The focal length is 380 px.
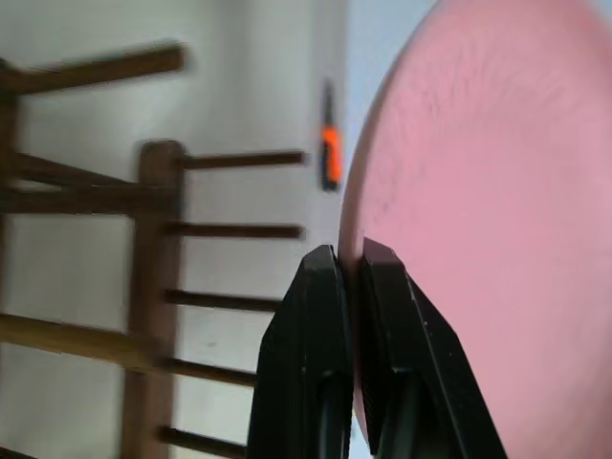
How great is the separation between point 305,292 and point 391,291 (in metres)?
0.017

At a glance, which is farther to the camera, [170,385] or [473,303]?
[170,385]

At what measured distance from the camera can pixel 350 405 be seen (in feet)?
0.205

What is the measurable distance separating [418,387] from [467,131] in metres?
0.109

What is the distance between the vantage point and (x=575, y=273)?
17.3cm

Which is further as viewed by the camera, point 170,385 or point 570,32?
point 170,385

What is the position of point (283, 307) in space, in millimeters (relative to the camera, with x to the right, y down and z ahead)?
(-3, 15, 72)

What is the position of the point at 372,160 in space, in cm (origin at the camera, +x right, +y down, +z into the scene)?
(1.6, -1.5, 8.3)

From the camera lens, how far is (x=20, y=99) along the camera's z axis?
137 millimetres

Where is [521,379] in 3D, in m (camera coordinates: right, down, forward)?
(0.090, 0.061, 0.153)

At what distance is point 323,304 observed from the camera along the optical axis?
0.229 feet

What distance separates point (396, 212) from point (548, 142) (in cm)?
9.8

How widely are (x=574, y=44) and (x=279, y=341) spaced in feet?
0.548

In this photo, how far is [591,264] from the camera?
0.176 m

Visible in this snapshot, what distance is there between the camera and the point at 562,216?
0.171 meters

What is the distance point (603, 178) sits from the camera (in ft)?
0.573

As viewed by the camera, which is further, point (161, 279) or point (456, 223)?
point (161, 279)

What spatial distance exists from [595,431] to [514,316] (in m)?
0.057

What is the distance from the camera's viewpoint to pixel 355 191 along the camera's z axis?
0.274ft

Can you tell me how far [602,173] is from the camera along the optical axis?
17.4 centimetres

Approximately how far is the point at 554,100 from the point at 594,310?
98 millimetres
